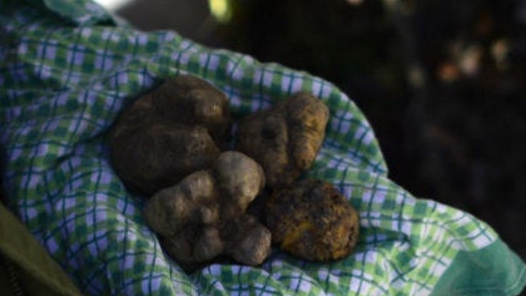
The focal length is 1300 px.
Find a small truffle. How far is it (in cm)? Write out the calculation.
Location: (212, 215)
Opposite edges: (160, 238), (263, 185)
Size in the image = sqrt((263 - 160)^2 + (238 - 185)^2) = 116 px
Real size: about 5.0 cm
Depth = focal length * real size / size in the image = 1300 * 5.0 / 116 = 56.0 cm
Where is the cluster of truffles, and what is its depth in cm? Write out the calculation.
Location: (231, 178)
Opposite edges: (115, 126), (356, 231)
Size in the image = sqrt((356 - 115)^2 + (231 - 126)^2) = 263 px
Real size: about 11.5 cm
Depth = focal length * real size / size in the image = 1300 * 11.5 / 263 = 56.8 cm
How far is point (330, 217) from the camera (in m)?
0.562
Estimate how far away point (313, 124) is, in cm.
58.0
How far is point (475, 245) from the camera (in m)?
0.592
